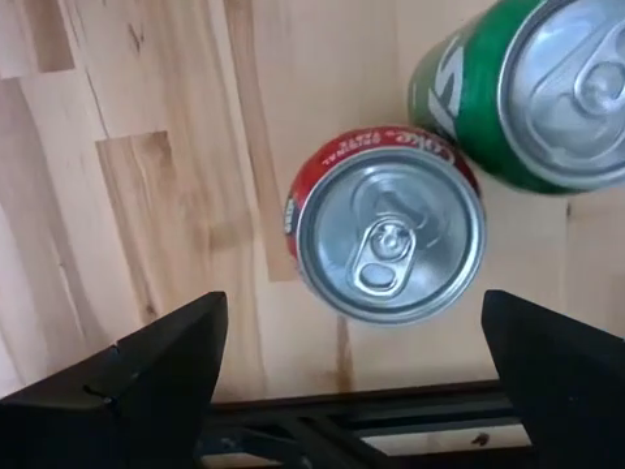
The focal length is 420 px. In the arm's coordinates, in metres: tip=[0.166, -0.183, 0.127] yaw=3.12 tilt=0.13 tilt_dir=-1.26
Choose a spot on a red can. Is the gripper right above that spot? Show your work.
Red can: at (389, 235)
Where the gripper would land: (357, 290)
Error right in the picture ≈ 0.010 m
Error up in the picture ≈ 0.017 m
Picture right, in the arm's axes = (cos(yaw), sin(yaw)) = (cos(3.12), sin(3.12)) = (-1.000, 0.022)
Picture up, in the arm's axes = (-sin(yaw), cos(yaw)) = (-0.022, -1.000)
Move = error right * picture right + error up * picture up = 0.010 * (-1.000, 0.022) + 0.017 * (-0.022, -1.000) = (-0.010, -0.017) m
Goal = tip + move = (0.166, -0.183) + (-0.010, -0.017) = (0.156, -0.200) m
Distance to move = sqrt((-0.010)^2 + (-0.017)^2) = 0.01972 m
Lined up (within 0.02 m)? 0.01972 < 0.02, so yes
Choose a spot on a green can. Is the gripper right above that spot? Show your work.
Green can: at (578, 84)
Where the gripper would land: (357, 290)
Error right in the picture ≈ 0.057 m
Error up in the picture ≈ 0.057 m
Picture right, in the arm's axes = (cos(yaw), sin(yaw)) = (cos(3.12), sin(3.12)) = (-1.000, 0.022)
Picture up, in the arm's axes = (-sin(yaw), cos(yaw)) = (-0.022, -1.000)
Move = error right * picture right + error up * picture up = 0.057 * (-1.000, 0.022) + 0.057 * (-0.022, -1.000) = (-0.058, -0.056) m
Goal = tip + move = (0.166, -0.183) + (-0.058, -0.056) = (0.108, -0.239) m
Distance to move = sqrt((-0.058)^2 + (-0.056)^2) = 0.081 m
Lined up (within 0.02 m)? 0.081 >= 0.02, so no
